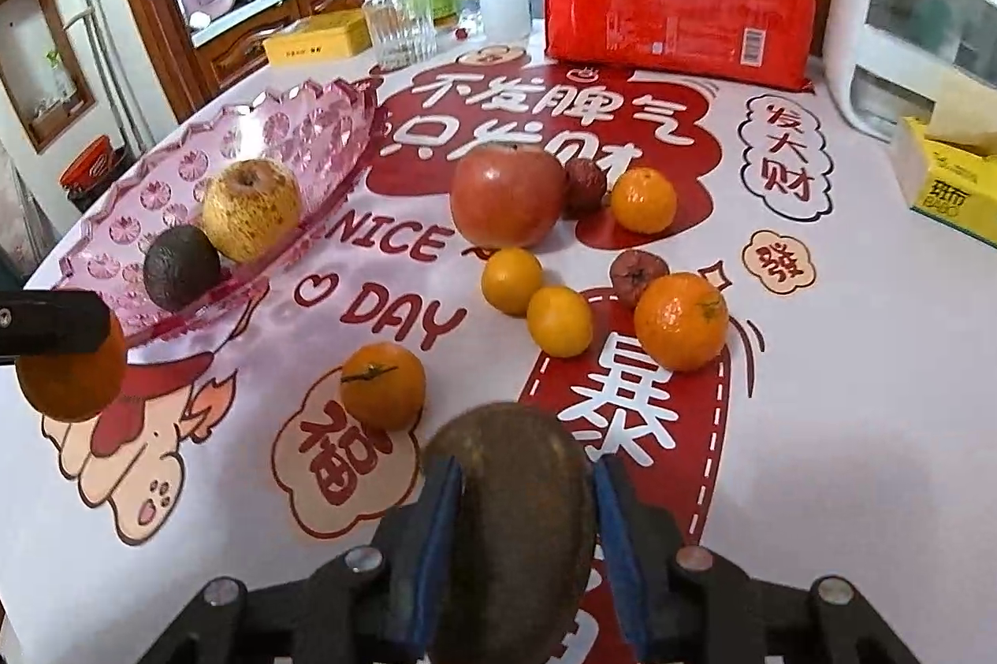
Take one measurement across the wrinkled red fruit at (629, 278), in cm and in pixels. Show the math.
True span ≈ 2.8 cm
Endpoints: (615, 292), (654, 254)
Span in the image = sqrt((654 - 615)^2 + (292 - 254)^2) = 54 px
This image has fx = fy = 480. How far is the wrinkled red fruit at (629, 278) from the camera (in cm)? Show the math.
Distance = focal length * true span / span in the image = 480 * 2.8 / 54 = 24.9 cm
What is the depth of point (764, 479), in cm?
19.1
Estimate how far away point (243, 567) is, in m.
0.179
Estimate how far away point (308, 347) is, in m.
0.252
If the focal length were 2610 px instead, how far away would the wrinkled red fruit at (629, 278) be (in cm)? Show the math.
Distance = focal length * true span / span in the image = 2610 * 2.8 / 54 = 135.3 cm
